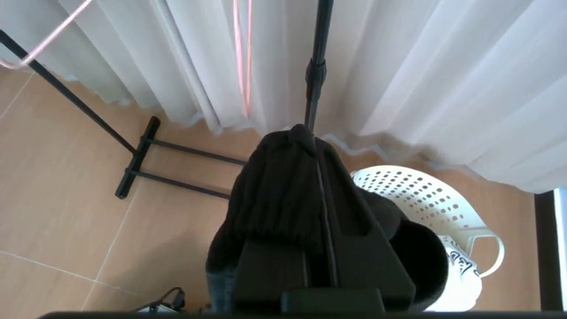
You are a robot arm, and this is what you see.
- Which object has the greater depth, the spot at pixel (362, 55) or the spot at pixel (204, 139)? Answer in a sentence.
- The spot at pixel (204, 139) is further.
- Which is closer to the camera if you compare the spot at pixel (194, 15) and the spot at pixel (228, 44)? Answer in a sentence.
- The spot at pixel (194, 15) is closer.
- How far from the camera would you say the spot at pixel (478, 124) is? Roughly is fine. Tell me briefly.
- Estimated at 91 centimetres.
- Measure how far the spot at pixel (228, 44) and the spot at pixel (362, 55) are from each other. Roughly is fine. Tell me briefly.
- Close to 41 centimetres.
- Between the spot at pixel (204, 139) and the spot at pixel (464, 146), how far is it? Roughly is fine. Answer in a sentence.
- My estimate is 109 centimetres.
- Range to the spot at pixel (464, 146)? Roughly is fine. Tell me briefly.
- Approximately 107 centimetres.
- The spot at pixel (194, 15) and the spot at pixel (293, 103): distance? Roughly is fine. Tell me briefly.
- Estimated: 47 centimetres.
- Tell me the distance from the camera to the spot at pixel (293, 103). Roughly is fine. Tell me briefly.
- Somewhere near 111 centimetres.
